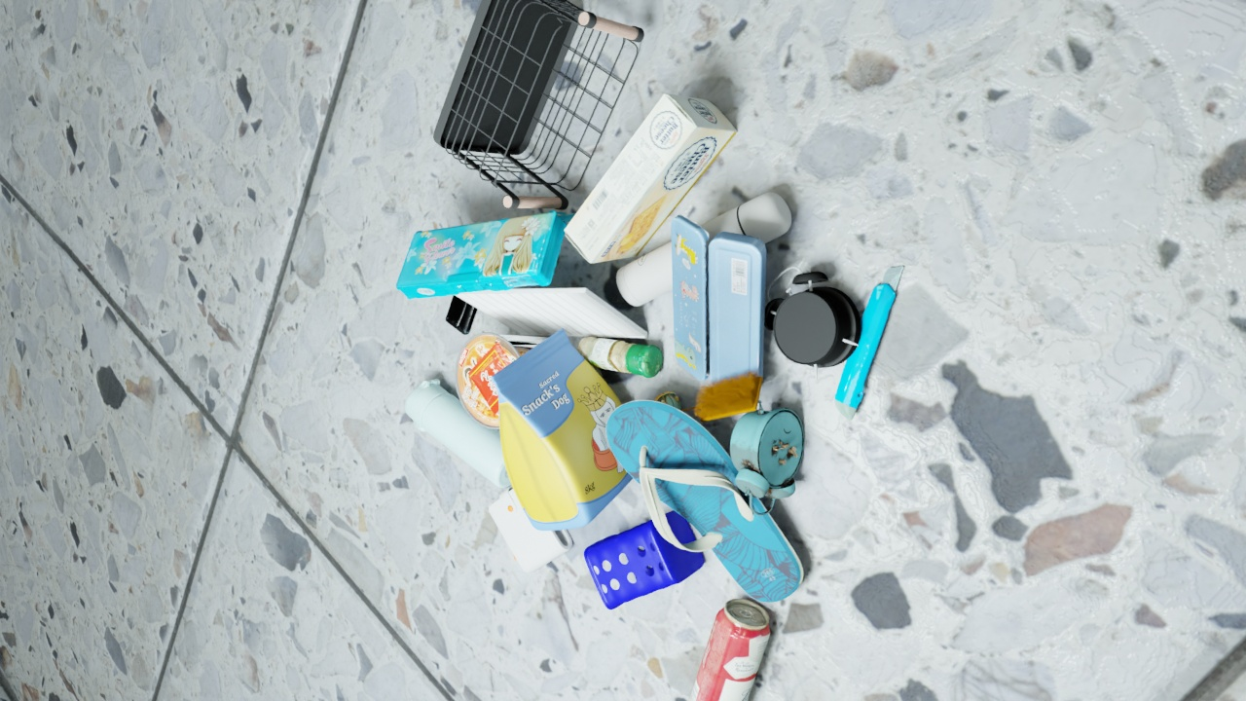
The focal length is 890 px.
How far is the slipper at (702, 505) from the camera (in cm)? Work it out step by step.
Edges: (620, 405), (799, 586)
Real size across the view ≈ 29.3 cm
Size in pixels = √((799 − 620)² + (586 − 405)²) = 255 px
Distance = focal length × real size ÷ size in pixels = 890 × 29.3 ÷ 255 = 102.3 cm
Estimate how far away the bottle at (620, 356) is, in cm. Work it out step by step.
Edges: (577, 348), (663, 362)
Real size across the view ≈ 11.0 cm
Size in pixels = √((663 − 577)² + (362 − 348)²) = 87 px
Distance = focal length × real size ÷ size in pixels = 890 × 11.0 ÷ 87 = 112.5 cm
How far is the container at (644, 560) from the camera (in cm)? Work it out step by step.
Edges: (591, 576), (694, 534)
Real size across the view ≈ 14.0 cm
Size in pixels = √((694 − 591)² + (576 − 534)²) = 111 px
Distance = focal length × real size ÷ size in pixels = 890 × 14.0 ÷ 111 = 112.3 cm
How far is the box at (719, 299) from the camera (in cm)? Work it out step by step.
Edges: (719, 233), (719, 381)
Real size across the view ≈ 16.6 cm
Size in pixels = 381 − 233 = 148 px
Distance = focal length × real size ÷ size in pixels = 890 × 16.6 ÷ 148 = 99.8 cm
